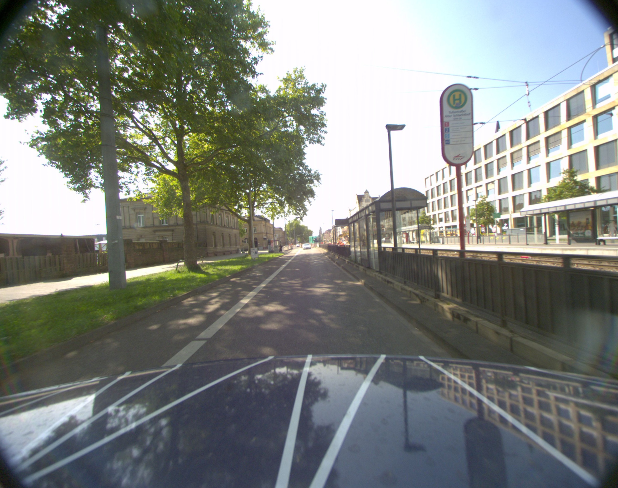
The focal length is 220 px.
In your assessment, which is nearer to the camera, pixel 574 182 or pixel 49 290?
pixel 49 290

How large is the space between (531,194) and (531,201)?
119 centimetres

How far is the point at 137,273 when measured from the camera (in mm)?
15234

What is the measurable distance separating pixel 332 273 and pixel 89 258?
17.3 m

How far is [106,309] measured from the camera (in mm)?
5666

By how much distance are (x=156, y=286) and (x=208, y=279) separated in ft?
6.42

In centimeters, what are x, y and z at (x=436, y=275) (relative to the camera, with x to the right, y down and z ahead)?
(235, 53, 404)

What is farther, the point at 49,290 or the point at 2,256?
the point at 2,256

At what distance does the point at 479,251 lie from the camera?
16818 mm

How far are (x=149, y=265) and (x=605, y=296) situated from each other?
2700 centimetres

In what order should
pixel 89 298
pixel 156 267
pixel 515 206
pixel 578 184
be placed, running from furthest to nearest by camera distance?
pixel 515 206, pixel 578 184, pixel 156 267, pixel 89 298

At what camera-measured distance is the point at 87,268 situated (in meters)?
15.3

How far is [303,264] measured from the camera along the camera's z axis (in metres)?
16.4

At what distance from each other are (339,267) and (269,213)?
2478cm

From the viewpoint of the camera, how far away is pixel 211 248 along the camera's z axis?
3465 centimetres

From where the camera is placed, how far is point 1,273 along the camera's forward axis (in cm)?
1104

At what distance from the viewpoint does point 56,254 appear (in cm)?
1377

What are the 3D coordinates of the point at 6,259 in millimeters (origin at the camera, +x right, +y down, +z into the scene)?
(-16974, 745, 12135)

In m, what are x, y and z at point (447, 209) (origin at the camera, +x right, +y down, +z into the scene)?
(34.90, -9.27, 54.97)

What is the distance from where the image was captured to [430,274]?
4.26 meters

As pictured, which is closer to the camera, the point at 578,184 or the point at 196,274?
the point at 196,274

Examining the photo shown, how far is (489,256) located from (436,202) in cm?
5187

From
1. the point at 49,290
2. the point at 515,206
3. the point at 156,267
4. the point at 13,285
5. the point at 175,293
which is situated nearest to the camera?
the point at 175,293
